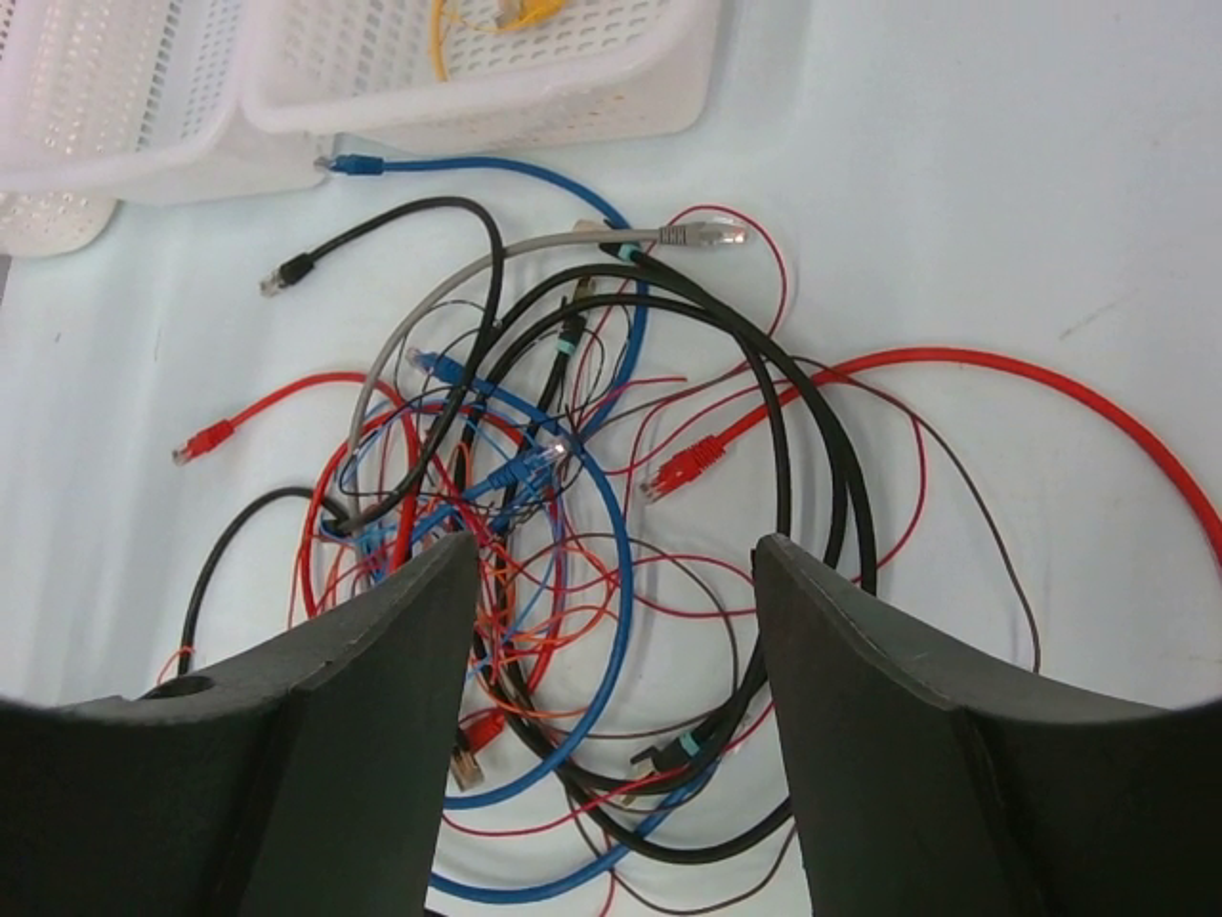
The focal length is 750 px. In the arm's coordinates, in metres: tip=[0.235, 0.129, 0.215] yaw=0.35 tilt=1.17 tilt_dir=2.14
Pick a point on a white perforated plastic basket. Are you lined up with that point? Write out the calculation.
White perforated plastic basket: at (613, 67)
Where the gripper would land if it went straight down: (824, 595)
Offset right in the picture ≈ -0.044 m
Offset up in the picture ≈ 0.199 m
Picture right, in the arm's axes = (cos(yaw), sin(yaw)) = (cos(0.35), sin(0.35)) = (0.939, 0.343)
Picture up, in the arm's axes = (-sin(yaw), cos(yaw)) = (-0.343, 0.939)
Move = offset right * picture right + offset up * picture up = -0.044 * (0.939, 0.343) + 0.199 * (-0.343, 0.939) = (-0.110, 0.172) m
Target = tip + move = (0.235, 0.129) + (-0.110, 0.172) = (0.125, 0.301) m
Distance to move = sqrt((-0.110)^2 + 0.172^2) = 0.204 m
Lined up (within 0.02 m)? 0.204 >= 0.02, so no
